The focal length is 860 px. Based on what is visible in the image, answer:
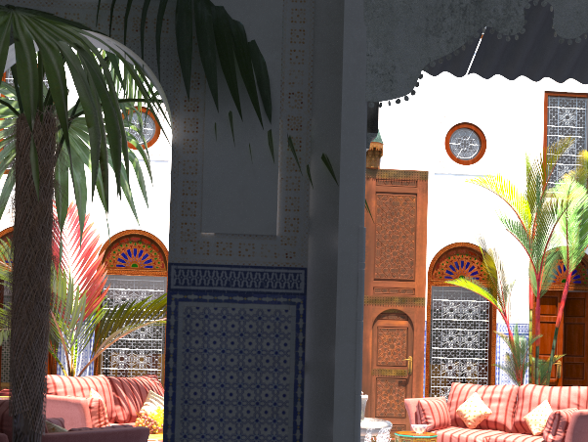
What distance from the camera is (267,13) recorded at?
9.95 feet

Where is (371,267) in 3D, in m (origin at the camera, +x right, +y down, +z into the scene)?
(0.68, 0.42, 7.65)

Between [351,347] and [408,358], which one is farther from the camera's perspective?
[408,358]

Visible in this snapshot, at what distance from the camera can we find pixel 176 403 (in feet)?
9.21

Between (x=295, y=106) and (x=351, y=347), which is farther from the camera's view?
(x=295, y=106)

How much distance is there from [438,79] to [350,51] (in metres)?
5.45

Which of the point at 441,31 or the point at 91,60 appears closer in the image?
the point at 91,60

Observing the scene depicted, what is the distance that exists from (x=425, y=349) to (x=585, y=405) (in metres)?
1.70

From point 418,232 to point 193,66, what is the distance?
502cm

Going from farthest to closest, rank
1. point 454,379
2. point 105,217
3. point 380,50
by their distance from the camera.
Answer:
point 454,379 > point 105,217 > point 380,50

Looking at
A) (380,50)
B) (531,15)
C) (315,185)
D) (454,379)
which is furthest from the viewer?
(454,379)

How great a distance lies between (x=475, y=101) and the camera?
807cm

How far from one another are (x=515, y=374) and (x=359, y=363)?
4926 millimetres

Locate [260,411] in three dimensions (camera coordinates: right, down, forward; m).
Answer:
(-0.11, 0.64, 2.84)

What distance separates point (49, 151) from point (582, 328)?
20.0ft

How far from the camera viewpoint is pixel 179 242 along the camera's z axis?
289 cm

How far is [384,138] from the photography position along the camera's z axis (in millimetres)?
7891

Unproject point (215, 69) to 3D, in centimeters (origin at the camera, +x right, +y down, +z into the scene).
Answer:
(-26, -49, 288)

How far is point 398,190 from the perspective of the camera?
7.78 metres

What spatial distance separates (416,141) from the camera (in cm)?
794

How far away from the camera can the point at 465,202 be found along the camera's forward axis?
312 inches

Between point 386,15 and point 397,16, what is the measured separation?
34mm

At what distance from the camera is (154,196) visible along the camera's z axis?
7.53 meters
